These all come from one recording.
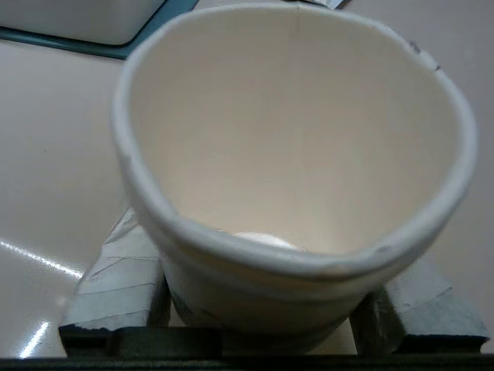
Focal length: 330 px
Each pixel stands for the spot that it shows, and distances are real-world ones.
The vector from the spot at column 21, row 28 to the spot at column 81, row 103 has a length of ninety-five millimetres.
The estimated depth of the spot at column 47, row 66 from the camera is two hundred eighteen millimetres.
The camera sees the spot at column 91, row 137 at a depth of one hundred eighty millimetres.
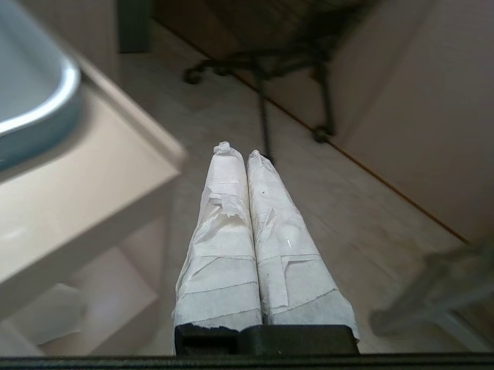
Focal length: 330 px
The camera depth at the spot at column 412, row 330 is one thousand four hundred eighty-seven millimetres.
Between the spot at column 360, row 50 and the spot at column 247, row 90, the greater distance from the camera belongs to the spot at column 247, row 90.
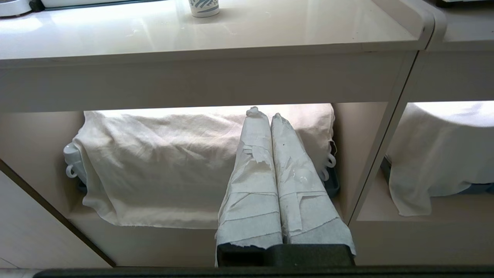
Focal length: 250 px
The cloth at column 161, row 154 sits six hundred ninety-three millimetres from the camera.
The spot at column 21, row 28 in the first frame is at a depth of two hundred thirty millimetres.
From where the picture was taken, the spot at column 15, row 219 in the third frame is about seven hundred twenty millimetres away.
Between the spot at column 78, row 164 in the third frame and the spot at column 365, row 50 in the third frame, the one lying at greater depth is the spot at column 78, row 164 in the third frame.
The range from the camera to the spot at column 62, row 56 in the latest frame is three hundred seventy-two millimetres.
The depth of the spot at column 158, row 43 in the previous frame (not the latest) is two thousand two hundred seventeen millimetres.
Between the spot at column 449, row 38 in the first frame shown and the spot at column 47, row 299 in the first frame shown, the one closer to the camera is the spot at column 47, row 299 in the first frame shown.
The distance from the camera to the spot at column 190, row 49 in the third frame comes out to three hundred sixty millimetres.
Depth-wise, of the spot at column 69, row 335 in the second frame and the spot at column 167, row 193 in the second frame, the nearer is the spot at column 167, row 193 in the second frame.
